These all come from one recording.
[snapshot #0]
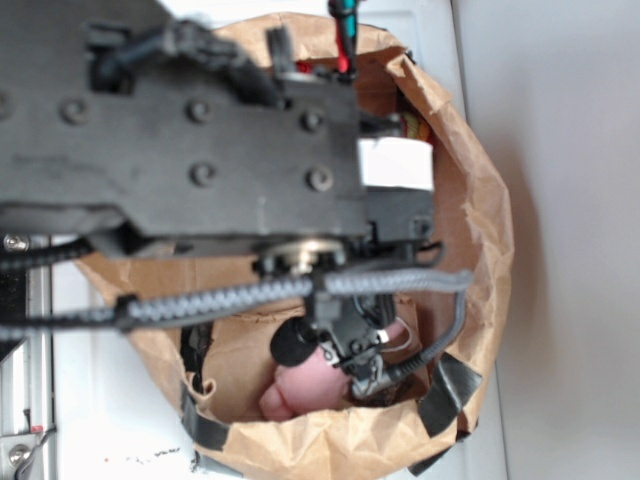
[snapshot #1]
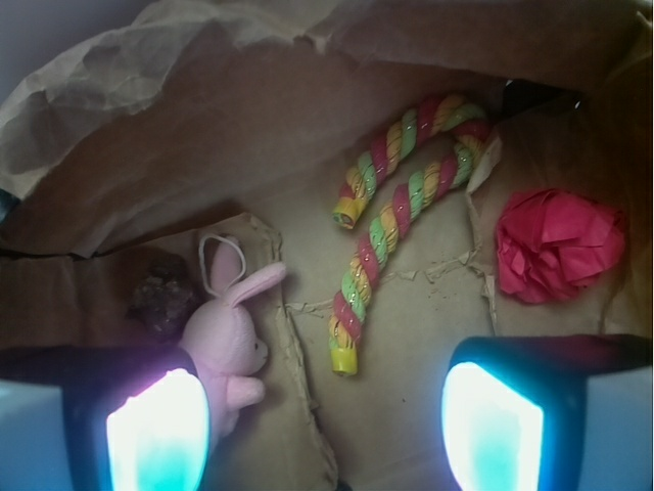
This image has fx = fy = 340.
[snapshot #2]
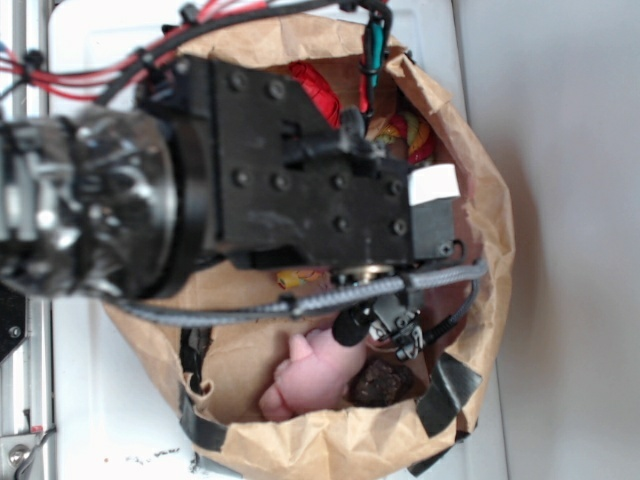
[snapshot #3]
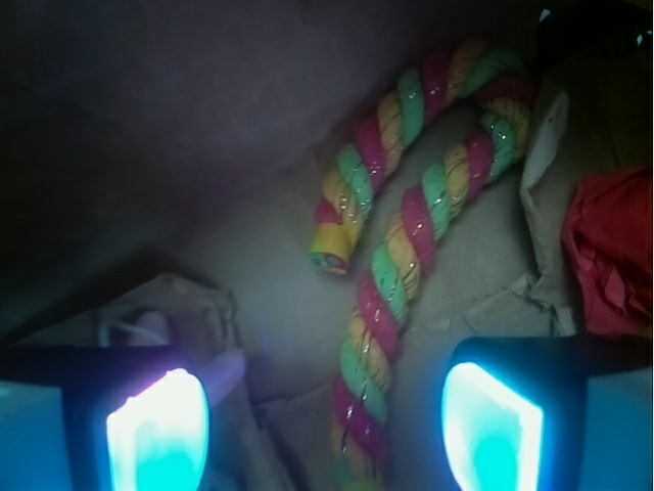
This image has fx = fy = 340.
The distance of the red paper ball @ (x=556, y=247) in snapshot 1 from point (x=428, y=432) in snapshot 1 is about 11.1 cm.
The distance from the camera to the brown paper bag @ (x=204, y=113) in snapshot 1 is 13.3 cm.
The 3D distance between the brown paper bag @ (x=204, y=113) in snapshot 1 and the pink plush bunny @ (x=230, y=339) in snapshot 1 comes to 9.8 cm.
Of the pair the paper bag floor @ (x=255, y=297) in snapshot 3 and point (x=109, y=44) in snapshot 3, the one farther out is the paper bag floor @ (x=255, y=297) in snapshot 3.
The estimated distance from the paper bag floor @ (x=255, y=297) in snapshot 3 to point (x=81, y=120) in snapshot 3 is 7.3 cm.
